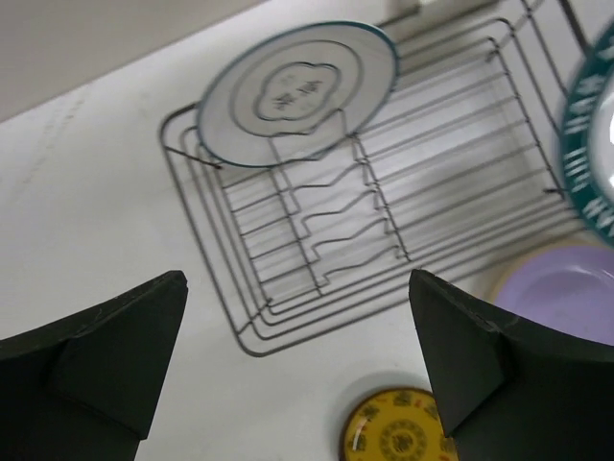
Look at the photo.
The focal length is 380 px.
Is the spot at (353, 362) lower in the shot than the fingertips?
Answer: yes
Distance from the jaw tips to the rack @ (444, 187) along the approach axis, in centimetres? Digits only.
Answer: 25.1
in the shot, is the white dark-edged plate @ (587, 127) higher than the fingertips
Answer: yes
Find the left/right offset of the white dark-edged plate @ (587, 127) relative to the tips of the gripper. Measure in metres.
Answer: 0.173 right
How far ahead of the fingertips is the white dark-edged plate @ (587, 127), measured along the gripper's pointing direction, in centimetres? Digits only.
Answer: 10.9
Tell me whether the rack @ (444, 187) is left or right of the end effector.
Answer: right
